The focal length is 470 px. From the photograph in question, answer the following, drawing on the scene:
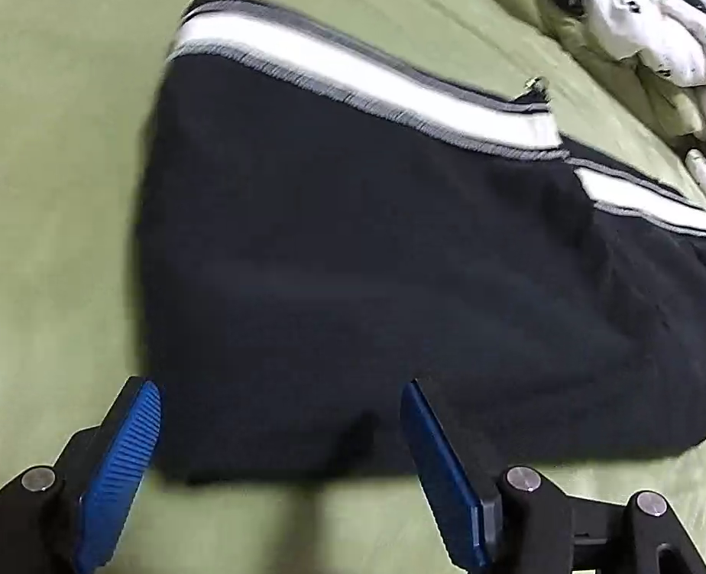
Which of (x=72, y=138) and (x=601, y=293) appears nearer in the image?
(x=72, y=138)

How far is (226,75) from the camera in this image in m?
0.202

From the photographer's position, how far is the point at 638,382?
237mm

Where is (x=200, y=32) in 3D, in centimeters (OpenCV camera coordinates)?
(-7.4, -13.0, 20.6)

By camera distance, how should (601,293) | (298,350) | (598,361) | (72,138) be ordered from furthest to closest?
(601,293)
(598,361)
(72,138)
(298,350)

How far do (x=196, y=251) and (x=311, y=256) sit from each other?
0.141 feet

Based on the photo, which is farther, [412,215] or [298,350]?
[412,215]

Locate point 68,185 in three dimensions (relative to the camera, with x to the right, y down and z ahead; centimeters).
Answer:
(-11.7, -4.2, 16.6)

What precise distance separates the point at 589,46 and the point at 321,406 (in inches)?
33.50

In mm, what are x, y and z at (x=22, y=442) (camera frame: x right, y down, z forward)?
(-98, 50, 112)

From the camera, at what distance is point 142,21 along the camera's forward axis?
0.247 metres

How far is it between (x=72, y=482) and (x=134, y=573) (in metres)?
0.067

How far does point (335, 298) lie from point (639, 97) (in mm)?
892

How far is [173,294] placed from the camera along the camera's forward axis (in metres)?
0.146

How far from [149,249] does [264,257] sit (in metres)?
0.041

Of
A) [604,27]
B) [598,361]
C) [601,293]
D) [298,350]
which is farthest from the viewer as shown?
[604,27]

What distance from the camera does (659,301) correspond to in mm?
309

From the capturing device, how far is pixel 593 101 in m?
0.612

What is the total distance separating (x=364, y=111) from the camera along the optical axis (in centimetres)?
23.9

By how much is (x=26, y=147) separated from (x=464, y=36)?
478 mm

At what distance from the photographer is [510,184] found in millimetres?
269

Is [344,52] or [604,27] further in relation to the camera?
[604,27]

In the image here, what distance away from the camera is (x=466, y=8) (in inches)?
21.87
